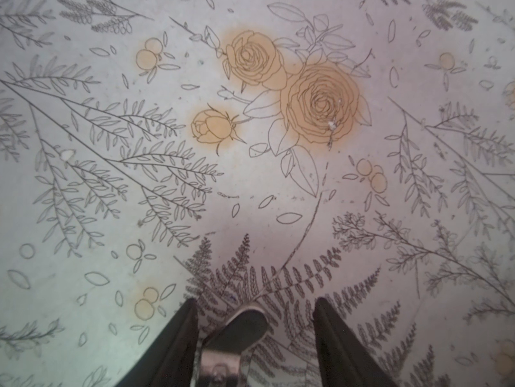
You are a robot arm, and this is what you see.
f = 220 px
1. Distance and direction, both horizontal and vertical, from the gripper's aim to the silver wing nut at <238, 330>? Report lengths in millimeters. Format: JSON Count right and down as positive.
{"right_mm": -7, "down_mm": 5}
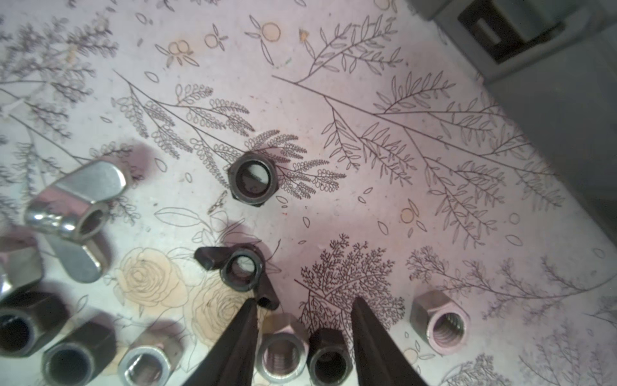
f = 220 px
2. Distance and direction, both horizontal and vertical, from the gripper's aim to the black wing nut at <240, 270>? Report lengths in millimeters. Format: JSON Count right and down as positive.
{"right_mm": -31, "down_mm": -6}
